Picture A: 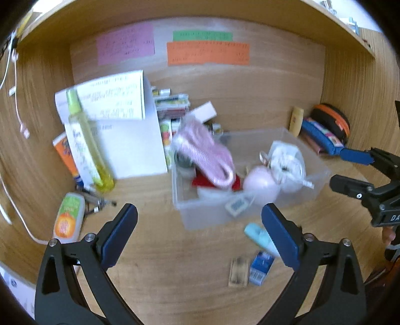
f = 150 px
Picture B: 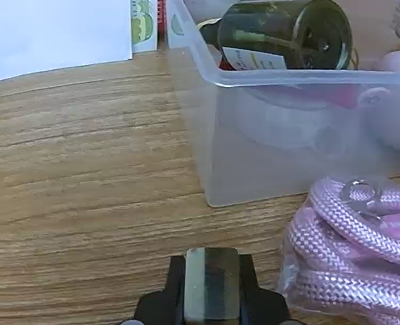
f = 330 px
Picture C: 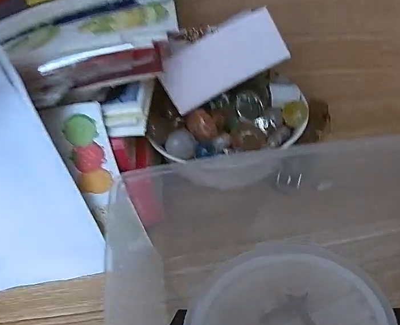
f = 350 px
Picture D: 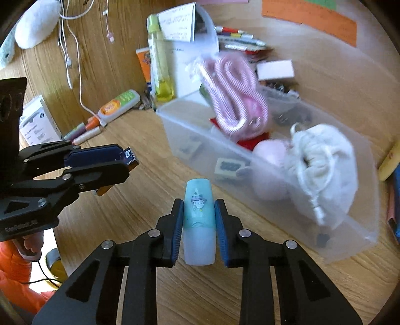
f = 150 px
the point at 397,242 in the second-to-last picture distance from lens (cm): 19.8
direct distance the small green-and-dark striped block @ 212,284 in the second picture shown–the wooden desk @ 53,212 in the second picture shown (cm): 9.2
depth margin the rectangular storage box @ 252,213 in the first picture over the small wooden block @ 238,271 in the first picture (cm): 6.1
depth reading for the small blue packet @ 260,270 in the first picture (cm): 15.0
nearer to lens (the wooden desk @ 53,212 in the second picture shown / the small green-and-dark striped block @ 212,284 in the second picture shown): small green-and-dark striped block
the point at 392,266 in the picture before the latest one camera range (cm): 18.7
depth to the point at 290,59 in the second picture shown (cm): 12.2
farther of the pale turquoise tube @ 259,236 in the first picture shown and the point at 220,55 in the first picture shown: point at 220,55 in the first picture shown
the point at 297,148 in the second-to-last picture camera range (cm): 16.7
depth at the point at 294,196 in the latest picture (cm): 9.5
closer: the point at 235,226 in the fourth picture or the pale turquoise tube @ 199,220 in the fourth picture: point at 235,226 in the fourth picture
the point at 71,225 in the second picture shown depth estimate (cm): 14.1
